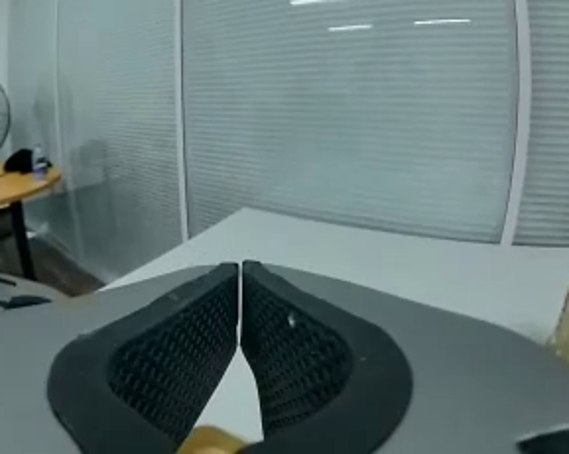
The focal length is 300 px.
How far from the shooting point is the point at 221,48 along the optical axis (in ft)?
2.791

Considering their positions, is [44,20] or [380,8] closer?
[380,8]

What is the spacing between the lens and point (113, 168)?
1296 mm

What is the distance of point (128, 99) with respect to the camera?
1.096 meters

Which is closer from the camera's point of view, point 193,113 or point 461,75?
point 461,75

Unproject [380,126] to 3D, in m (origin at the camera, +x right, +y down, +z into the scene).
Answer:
(0.271, -0.260, 0.780)

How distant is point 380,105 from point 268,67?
35.9cm

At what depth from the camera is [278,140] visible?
907 millimetres

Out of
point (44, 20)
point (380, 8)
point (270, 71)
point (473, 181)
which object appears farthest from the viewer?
point (44, 20)

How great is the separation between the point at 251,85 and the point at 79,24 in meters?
1.151

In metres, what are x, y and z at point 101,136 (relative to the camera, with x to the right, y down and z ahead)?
(-0.912, -0.405, 1.261)

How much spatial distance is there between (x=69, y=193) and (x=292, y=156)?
152.3cm

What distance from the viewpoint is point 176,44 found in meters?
0.896

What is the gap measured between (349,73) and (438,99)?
0.248 meters

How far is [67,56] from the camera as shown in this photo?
1187 millimetres

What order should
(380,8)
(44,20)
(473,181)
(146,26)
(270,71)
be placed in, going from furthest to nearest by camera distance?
(44,20)
(146,26)
(270,71)
(473,181)
(380,8)

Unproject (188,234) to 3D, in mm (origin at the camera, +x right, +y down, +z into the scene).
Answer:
(-391, 44, 1215)

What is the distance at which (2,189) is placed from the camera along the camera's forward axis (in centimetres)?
99.6

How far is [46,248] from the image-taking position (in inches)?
81.39

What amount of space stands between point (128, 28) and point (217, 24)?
496 millimetres

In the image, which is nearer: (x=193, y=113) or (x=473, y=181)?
(x=473, y=181)

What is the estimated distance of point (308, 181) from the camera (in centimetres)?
92.5

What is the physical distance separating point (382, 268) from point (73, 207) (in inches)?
70.33
